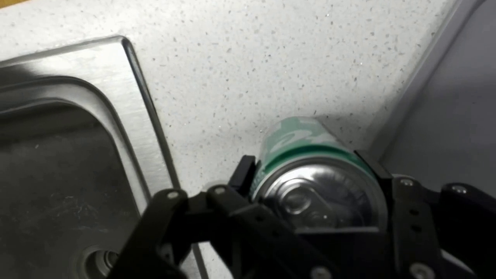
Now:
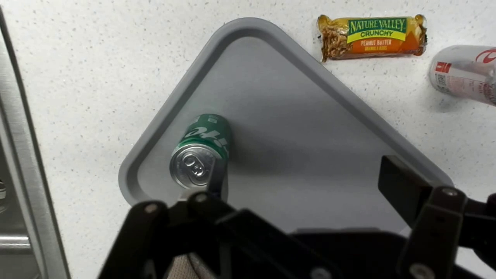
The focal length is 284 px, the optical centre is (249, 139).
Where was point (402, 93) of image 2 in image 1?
out of view
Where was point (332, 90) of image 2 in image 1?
out of view
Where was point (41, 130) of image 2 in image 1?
hidden
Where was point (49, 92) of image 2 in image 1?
[204, 163]
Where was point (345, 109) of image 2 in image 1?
out of view
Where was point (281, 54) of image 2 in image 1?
out of view
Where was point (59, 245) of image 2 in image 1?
out of view
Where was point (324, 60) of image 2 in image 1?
out of view
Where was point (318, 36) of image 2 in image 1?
out of view
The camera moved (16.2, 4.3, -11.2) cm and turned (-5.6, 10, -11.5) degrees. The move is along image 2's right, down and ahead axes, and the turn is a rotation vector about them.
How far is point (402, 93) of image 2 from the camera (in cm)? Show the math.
In image 1: out of view, so can't triangulate
Estimated depth ≈ 35.9 cm
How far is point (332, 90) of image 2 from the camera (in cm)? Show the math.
In image 1: out of view, so can't triangulate
Estimated depth ≈ 34.6 cm
